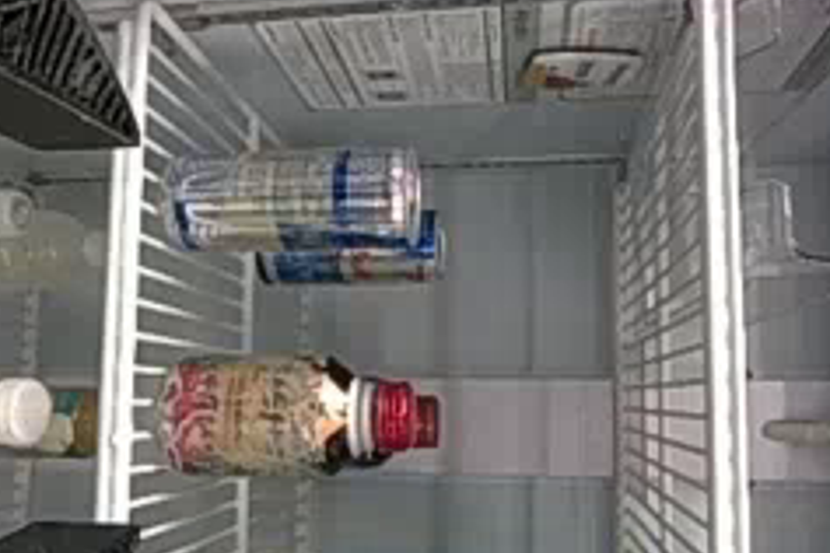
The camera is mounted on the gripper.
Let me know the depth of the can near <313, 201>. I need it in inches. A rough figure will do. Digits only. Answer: 15
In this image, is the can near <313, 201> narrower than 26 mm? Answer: Nope
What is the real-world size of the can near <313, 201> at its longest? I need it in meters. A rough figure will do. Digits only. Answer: 0.13
